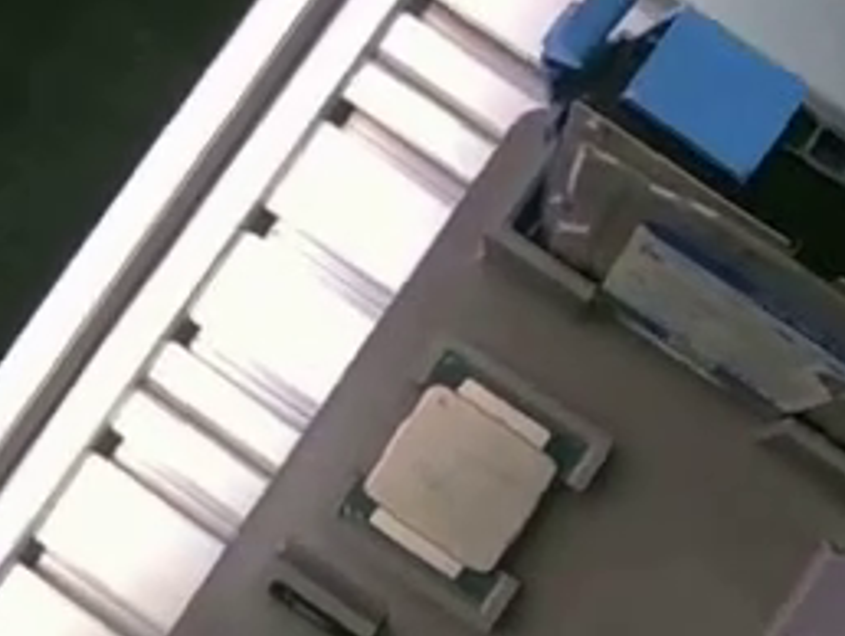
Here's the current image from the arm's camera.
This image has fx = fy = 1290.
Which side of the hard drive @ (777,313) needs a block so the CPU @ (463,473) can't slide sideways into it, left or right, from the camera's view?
Left
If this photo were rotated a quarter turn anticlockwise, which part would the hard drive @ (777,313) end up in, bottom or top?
Top
